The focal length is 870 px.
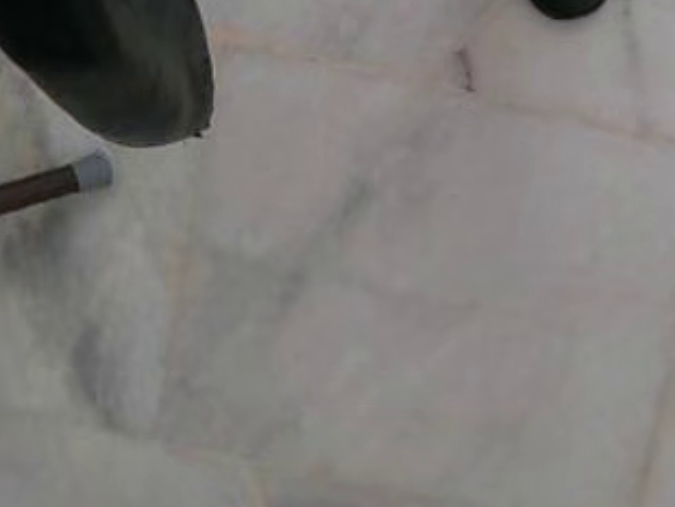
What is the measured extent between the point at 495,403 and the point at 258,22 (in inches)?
13.85

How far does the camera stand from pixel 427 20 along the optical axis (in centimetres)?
64.7

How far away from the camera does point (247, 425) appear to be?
0.720 meters

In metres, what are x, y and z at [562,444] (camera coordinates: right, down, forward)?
(0.181, 0.154, 0.689)

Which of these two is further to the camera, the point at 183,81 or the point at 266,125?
the point at 266,125

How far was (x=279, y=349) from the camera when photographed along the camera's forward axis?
2.318ft

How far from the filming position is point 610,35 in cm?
62.9

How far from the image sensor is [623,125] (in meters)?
0.640

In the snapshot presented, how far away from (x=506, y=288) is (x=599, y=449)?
0.502 ft

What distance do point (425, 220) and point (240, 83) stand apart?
17.8cm

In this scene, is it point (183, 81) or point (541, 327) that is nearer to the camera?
point (183, 81)

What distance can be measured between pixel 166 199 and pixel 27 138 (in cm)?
12.0

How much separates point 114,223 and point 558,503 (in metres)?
0.421

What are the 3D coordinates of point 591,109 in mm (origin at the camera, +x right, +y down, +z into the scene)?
(194, -111, 641)

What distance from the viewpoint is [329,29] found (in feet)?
2.163

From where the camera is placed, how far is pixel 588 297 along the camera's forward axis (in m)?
0.667

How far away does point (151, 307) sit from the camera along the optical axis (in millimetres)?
716

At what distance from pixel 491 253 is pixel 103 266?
30.8 centimetres

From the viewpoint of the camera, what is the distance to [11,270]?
0.727 m

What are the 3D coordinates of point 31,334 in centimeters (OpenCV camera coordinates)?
(-24.4, 6.3, 73.4)
